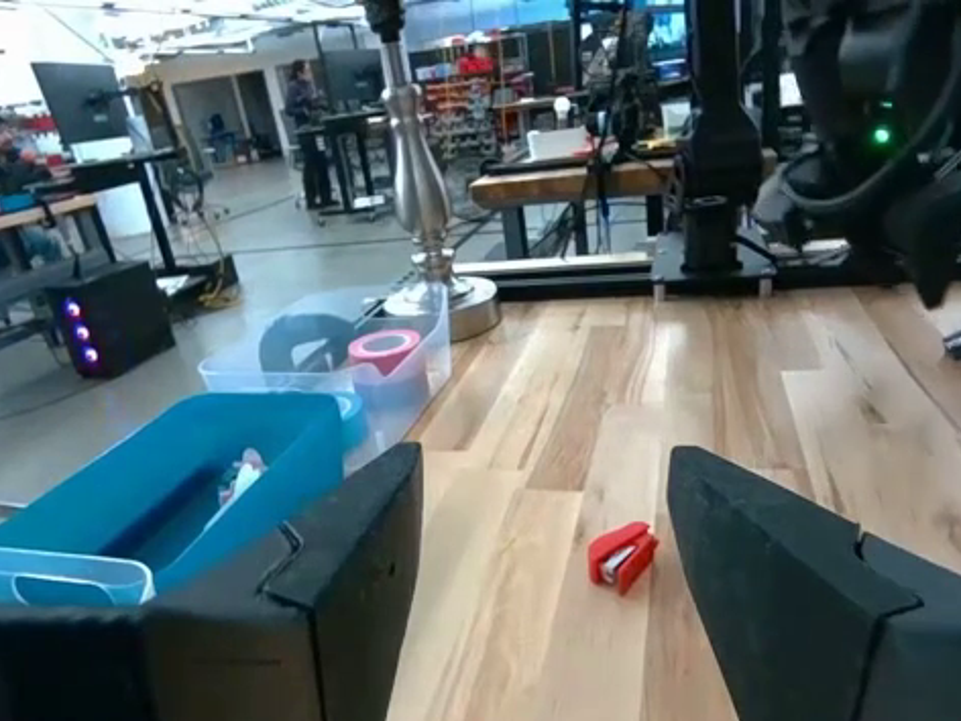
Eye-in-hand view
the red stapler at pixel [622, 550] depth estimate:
350 millimetres.
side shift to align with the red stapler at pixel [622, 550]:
Right: 59 millimetres.
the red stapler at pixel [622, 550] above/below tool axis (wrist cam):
Down: 153 millimetres.
